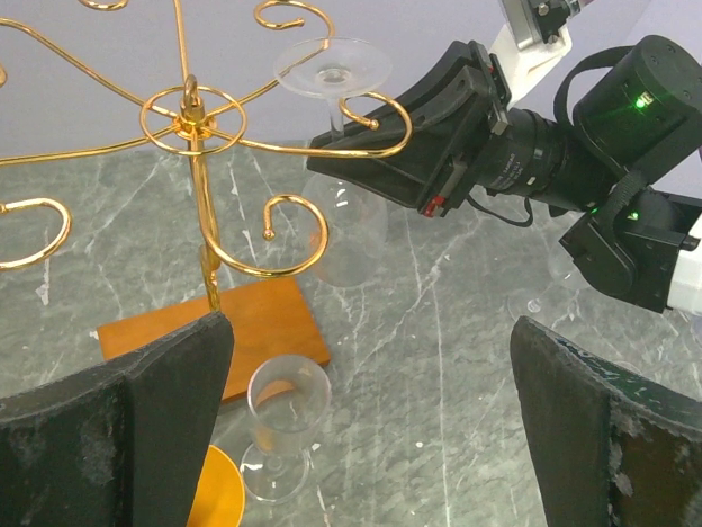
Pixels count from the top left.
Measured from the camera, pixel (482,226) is 72 centimetres away.
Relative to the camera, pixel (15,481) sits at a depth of 7 centimetres.
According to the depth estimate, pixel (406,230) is 69 centimetres from the camera.
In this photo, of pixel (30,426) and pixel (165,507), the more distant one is pixel (165,507).
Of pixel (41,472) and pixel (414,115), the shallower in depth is pixel (41,472).
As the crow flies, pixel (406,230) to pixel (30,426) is 64 centimetres.
